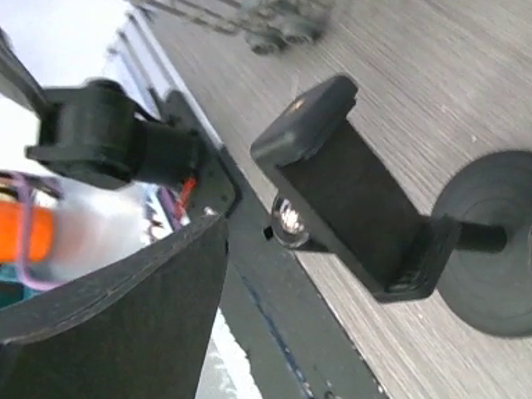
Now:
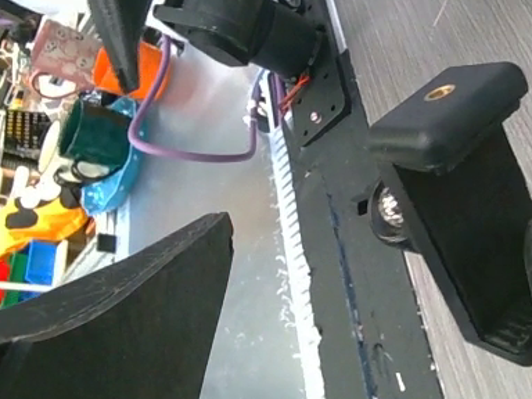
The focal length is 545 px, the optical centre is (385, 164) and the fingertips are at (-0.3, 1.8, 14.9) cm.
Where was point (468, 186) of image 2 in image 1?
[334, 171]
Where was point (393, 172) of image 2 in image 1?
[277, 173]
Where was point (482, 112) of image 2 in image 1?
[328, 109]
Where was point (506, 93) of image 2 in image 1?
[343, 95]
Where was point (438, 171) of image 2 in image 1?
[306, 155]
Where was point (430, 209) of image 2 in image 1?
[310, 194]
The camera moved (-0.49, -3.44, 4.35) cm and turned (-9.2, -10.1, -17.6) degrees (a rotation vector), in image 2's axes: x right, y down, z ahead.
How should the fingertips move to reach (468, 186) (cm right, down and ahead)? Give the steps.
In image 1: (334, 171)
Lens distortion: small
Corrected for the turn = (334, 171) rotated by (9.2, 10.1, 17.6) degrees = (443, 83)
Parallax in y = 83 - 186 = -103 px
Pixels from centre = 83 - 164 = -81 px
Depth = (focal length * move down - pixels from centre * move ahead) / parallax = (545 * (-3.44) - (-81) * 4.35) / (-103) = (-1874.8 - (-352.35)) / (-103) = -1522.45 / (-103) = 14.8 cm
Right of the camera = (x - centre x) * depth / focal length = (468 - 385) * 14.8 / 545 = 2.3 cm
Down from the camera = (y - centre y) * depth / focal length = (186 - 164) * 14.8 / 545 = 0.6 cm
Offset = (right, down, depth) - fingertips = (2.3, 0.6, 14.8) - (-0.3, 1.8, 14.9) = (2.6, -1.2, -0.1) cm
Is that point where the fingertips would close? maybe
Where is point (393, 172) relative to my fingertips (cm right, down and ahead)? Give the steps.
In image 1: (277, 173)
Lens distortion: small
Corrected for the turn = (277, 173) rotated by (9.2, 10.1, 17.6) degrees = (388, 68)
Parallax in y = 68 - 172 = -104 px
Pixels from centre = 68 - 164 = -96 px
Depth = (focal length * move down - pixels from centre * move ahead) / parallax = (545 * (-3.44) - (-96) * 4.35) / (-104) = (-1874.8 - (-417.6)) / (-104) = -1457.2 / (-104) = 14.0 cm
Right of the camera = (x - centre x) * depth / focal length = (393 - 385) * 14.0 / 545 = 0.2 cm
Down from the camera = (y - centre y) * depth / focal length = (172 - 164) * 14.0 / 545 = 0.2 cm
Offset = (right, down, depth) - fingertips = (0.2, 0.2, 14.0) - (-0.3, 1.8, 14.9) = (0.5, -1.6, -0.9) cm
Is that point where the fingertips would close? no
